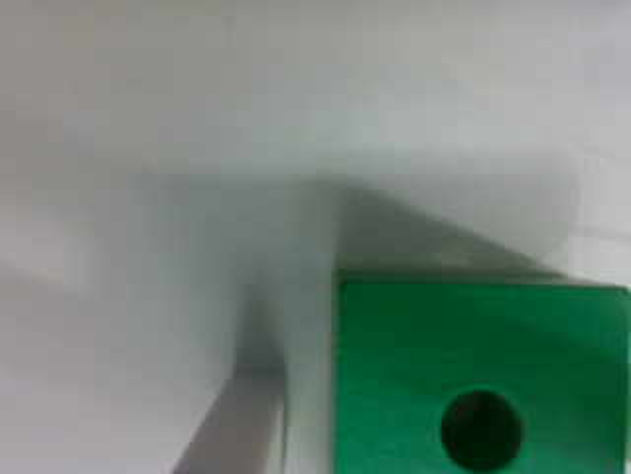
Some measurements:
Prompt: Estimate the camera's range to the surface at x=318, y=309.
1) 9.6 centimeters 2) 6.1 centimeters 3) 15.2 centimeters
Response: 3

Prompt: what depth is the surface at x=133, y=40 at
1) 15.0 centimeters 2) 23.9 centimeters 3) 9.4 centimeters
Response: 1

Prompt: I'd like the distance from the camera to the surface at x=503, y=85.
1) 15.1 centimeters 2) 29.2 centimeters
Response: 1

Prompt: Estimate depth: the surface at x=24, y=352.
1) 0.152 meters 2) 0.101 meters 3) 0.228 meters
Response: 1

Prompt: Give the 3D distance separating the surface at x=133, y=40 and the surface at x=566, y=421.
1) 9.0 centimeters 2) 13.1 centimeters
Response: 2

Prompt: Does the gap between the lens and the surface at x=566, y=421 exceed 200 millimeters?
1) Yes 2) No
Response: 2

